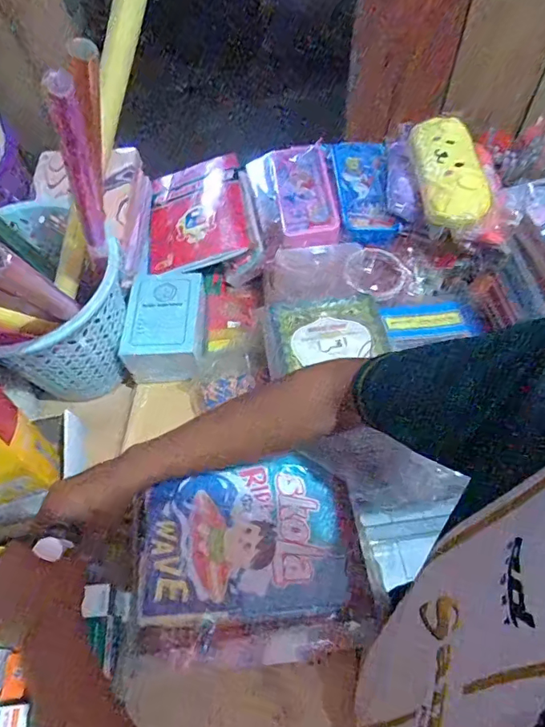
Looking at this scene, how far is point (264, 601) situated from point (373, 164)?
683 millimetres

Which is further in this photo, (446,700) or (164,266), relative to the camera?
(164,266)

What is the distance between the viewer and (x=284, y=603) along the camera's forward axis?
1.609 feet

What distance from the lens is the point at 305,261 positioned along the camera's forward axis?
691 millimetres

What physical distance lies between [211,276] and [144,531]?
1.455 ft

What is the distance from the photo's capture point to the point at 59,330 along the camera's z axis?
0.55 meters

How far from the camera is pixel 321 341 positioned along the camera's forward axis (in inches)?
24.76

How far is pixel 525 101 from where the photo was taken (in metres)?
0.91

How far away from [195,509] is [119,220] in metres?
0.45

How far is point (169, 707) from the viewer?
1.799ft

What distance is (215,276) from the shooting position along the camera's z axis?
0.82m

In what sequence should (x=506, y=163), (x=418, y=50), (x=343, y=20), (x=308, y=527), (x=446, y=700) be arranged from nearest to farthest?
1. (x=446, y=700)
2. (x=308, y=527)
3. (x=343, y=20)
4. (x=418, y=50)
5. (x=506, y=163)

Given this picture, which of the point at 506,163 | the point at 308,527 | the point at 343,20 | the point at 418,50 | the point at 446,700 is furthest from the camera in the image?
the point at 506,163

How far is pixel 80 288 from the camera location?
67.8 cm

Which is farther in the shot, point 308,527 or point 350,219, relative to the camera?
point 350,219

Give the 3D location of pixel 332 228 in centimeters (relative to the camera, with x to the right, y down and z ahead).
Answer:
(9.1, -20.8, 73.0)

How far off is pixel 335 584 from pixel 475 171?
1.835ft

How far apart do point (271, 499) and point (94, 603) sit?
217mm

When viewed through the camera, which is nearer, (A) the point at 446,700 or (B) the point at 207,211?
(A) the point at 446,700

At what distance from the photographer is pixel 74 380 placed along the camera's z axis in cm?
66.8

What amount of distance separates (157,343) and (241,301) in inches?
7.41

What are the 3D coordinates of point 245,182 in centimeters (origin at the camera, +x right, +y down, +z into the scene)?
(-4.9, -32.7, 86.0)

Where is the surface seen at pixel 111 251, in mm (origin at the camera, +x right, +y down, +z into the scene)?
(-205, -143, 606)
